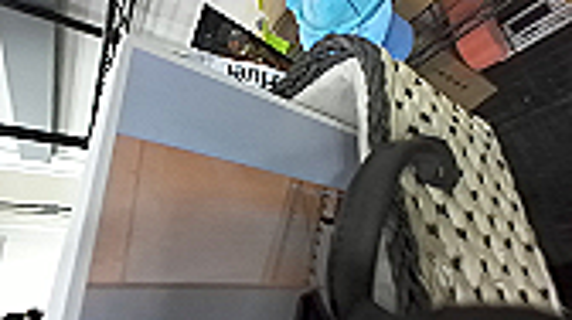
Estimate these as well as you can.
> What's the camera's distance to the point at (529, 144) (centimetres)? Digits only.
74.5
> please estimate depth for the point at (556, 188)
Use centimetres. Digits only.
68.7
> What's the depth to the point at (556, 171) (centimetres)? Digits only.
69.2
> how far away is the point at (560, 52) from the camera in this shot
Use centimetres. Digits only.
72.0
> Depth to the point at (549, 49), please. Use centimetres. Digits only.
73.8
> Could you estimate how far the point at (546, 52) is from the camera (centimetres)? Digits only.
74.2
